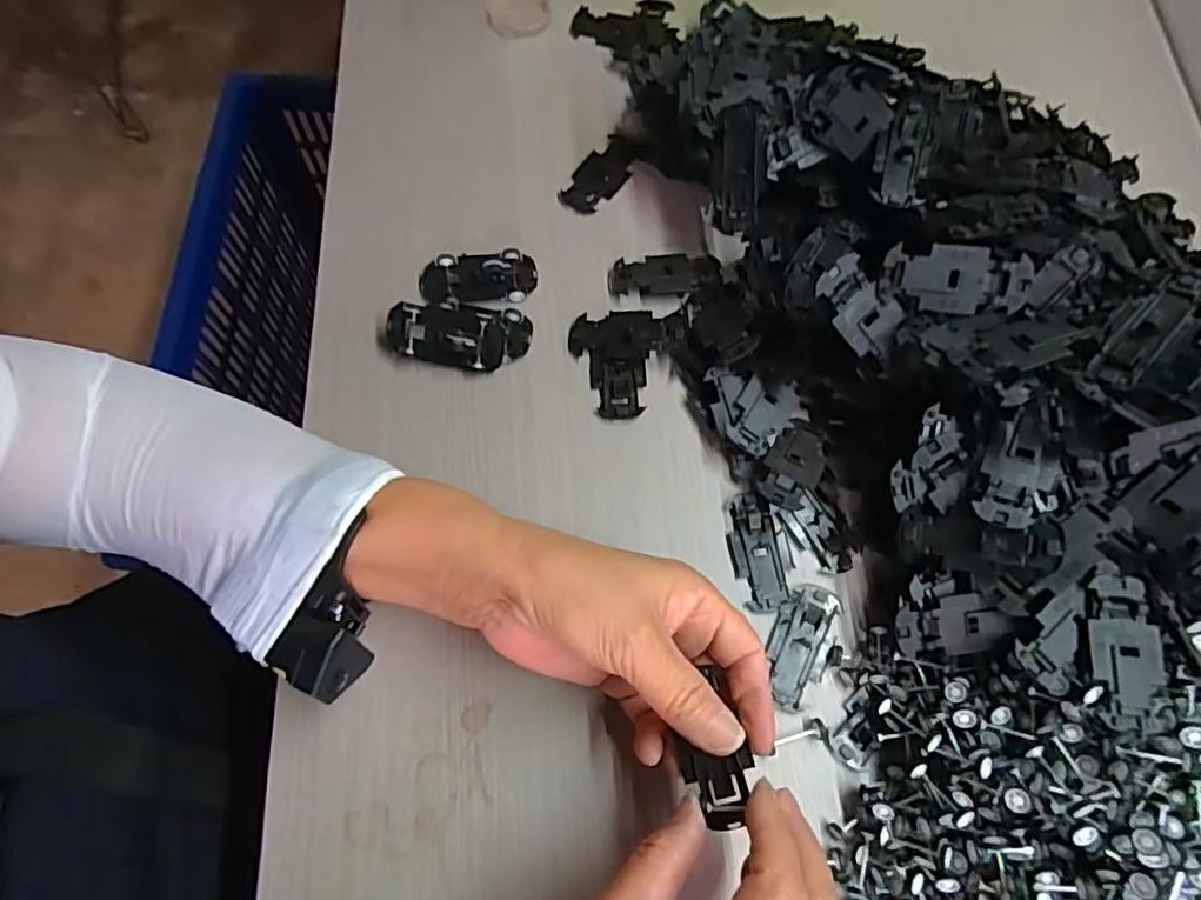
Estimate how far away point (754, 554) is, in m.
0.352
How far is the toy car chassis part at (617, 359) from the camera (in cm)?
38.0
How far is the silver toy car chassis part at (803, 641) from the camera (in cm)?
33.8
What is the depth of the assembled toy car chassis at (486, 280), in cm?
39.0
